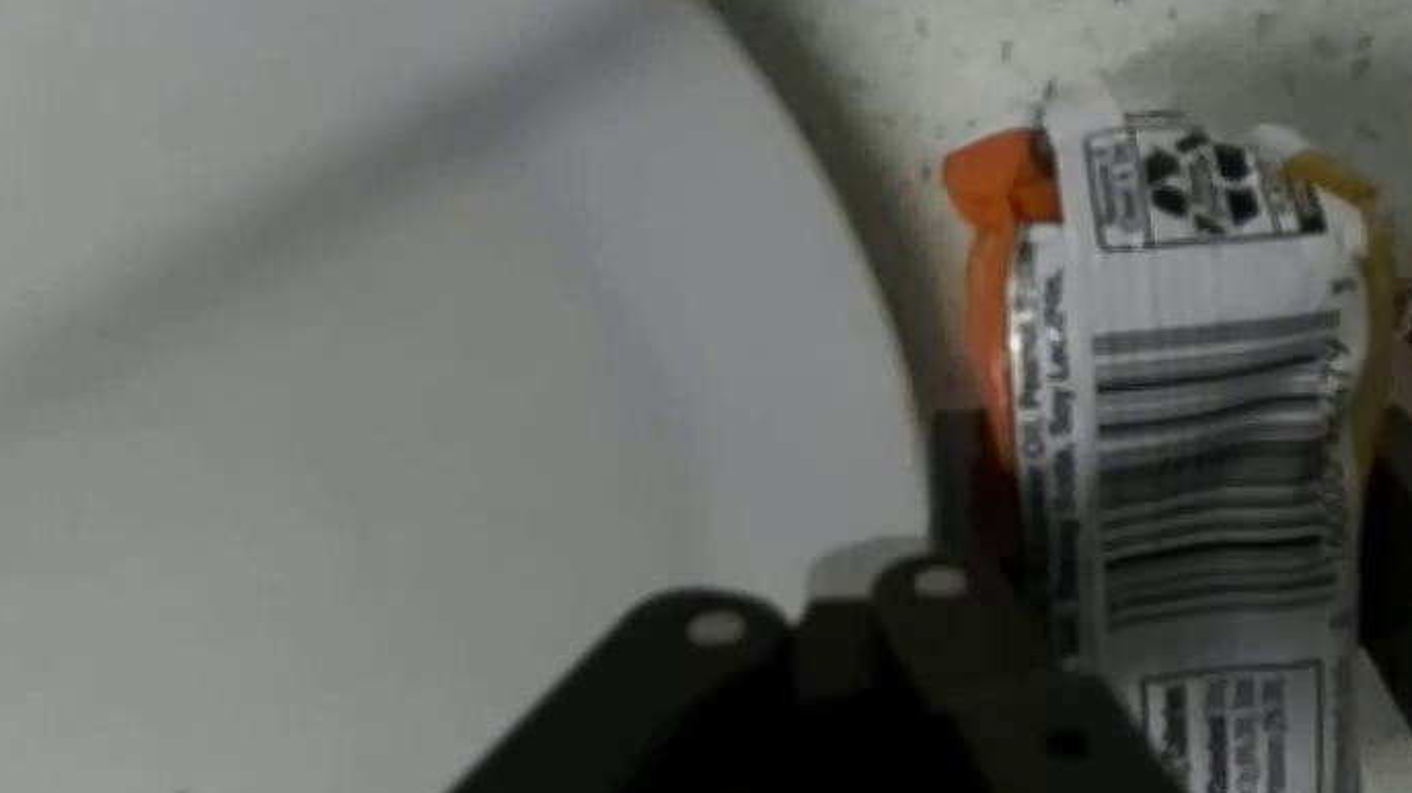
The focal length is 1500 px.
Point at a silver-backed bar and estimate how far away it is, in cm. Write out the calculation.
Pixel: (1211, 401)
Endpoints: (1013, 456), (1362, 478)
Size in the image = sqrt((1362 - 1013)^2 + (478 - 456)^2) = 350 px
True size ≈ 3.5 cm
Distance = focal length * true size / size in the image = 1500 * 3.5 / 350 = 15.0 cm
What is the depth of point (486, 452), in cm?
21.1
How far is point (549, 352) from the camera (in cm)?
20.6
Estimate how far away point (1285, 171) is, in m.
0.15
